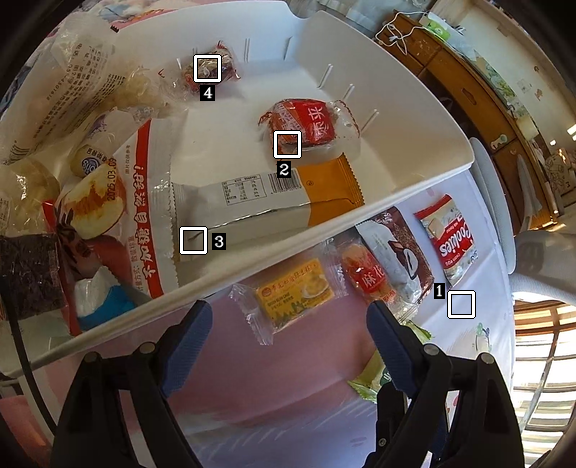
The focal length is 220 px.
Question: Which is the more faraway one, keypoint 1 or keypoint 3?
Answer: Probably keypoint 1.

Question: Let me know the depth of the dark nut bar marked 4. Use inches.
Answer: Roughly 9.9 in from the viewpoint.

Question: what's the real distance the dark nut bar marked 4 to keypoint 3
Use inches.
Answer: It's about 10.9 in.

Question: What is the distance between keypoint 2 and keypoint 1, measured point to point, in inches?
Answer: Best guess: 14.7 in.

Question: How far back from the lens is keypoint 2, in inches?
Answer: It's roughly 10.6 in from the lens.

